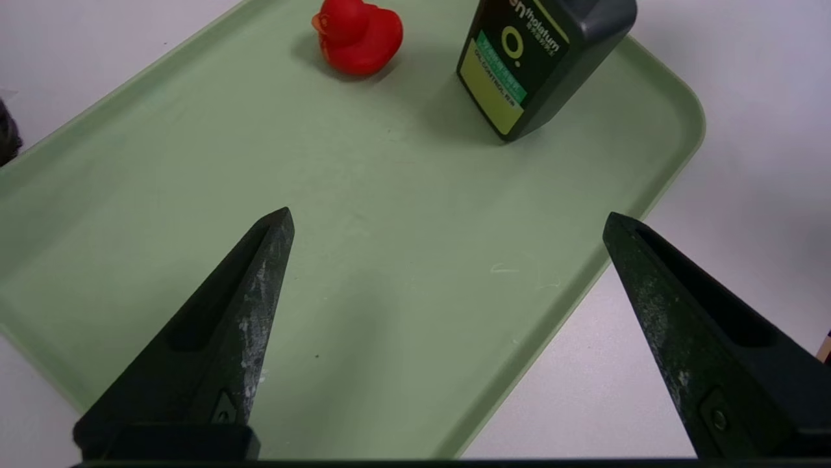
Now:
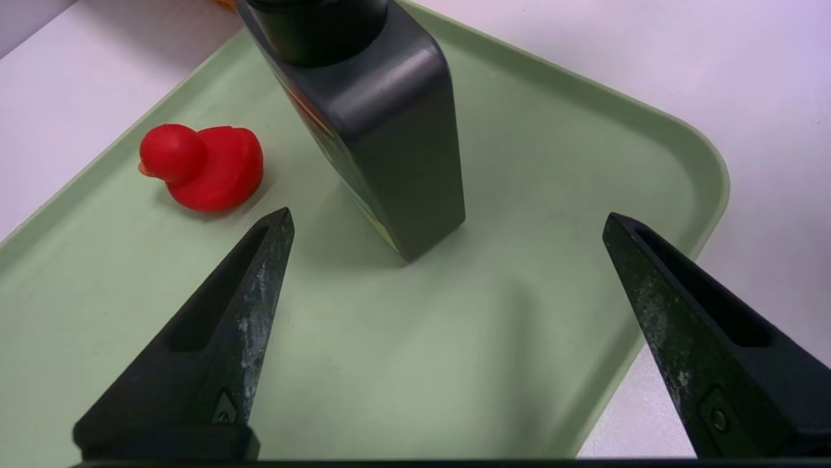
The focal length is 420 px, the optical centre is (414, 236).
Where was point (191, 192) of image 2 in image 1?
[350, 54]
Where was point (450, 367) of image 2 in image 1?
[530, 216]
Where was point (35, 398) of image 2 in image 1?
[201, 197]
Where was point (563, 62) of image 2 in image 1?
hidden
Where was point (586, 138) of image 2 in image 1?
[626, 84]
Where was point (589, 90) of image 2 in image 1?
[635, 51]
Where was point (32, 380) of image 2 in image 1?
[195, 183]
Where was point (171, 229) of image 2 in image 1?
[310, 82]
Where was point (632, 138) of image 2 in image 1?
[653, 91]
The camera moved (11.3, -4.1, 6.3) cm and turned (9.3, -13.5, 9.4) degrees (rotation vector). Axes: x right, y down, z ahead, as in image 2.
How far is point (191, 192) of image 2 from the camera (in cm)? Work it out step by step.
In image 1: (350, 54)
Lens distortion: small
With the camera's turn undone = (350, 54) rotated by (-9.3, 13.5, -9.4) degrees = (428, 136)
Shift in x = 428 - 191 = 237 px
Pixels from centre = 428 - 414 = 14 px
Depth = (focal length × move right - pixels from centre × move ahead) / shift = (420 × 11.3 - 14 × 6.3) / 237 = (4746 - 88.2) / 237 = 4657.8 / 237 = 19.7 cm
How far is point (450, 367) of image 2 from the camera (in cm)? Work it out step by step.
In image 1: (530, 216)
Lens distortion: small
With the camera's turn undone = (530, 216) rotated by (-9.3, 13.5, -9.4) degrees = (647, 256)
Shift in x = 647 - 450 = 197 px
Pixels from centre = 647 - 414 = 233 px
Depth = (focal length × move right - pixels from centre × move ahead) / shift = (420 × 11.3 - 233 × 6.3) / 197 = (4746 - 1467.9) / 197 = 3278.1 / 197 = 16.6 cm
